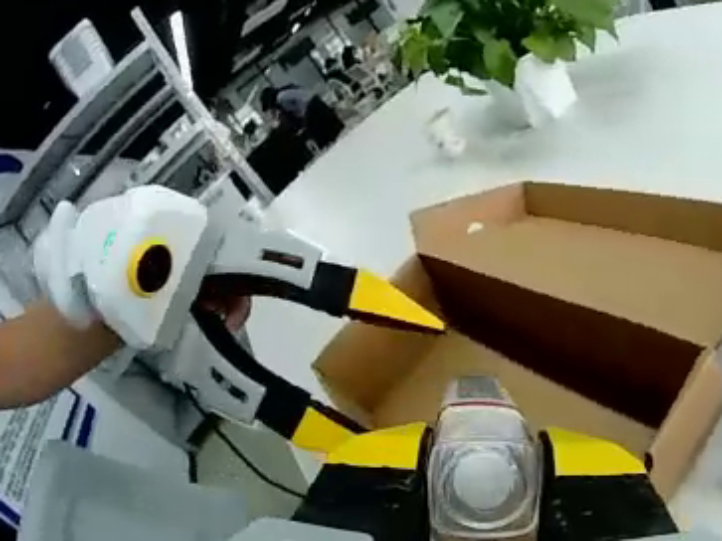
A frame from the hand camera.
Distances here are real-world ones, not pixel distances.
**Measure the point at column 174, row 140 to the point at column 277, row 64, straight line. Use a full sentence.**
The point at column 174, row 140 and the point at column 277, row 64 sit about 3581 millimetres from each other.

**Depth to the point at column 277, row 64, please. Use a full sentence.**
The distance between the lens and the point at column 277, row 64 is 5995 millimetres.

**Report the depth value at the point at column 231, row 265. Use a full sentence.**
The picture puts the point at column 231, row 265 at a depth of 215 millimetres.

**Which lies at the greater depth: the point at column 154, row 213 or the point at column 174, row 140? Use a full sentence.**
Measured from the camera, the farther of the point at column 154, row 213 and the point at column 174, row 140 is the point at column 174, row 140.

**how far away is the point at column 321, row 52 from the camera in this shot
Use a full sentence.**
In camera coordinates, the point at column 321, row 52 has a depth of 6014 millimetres.

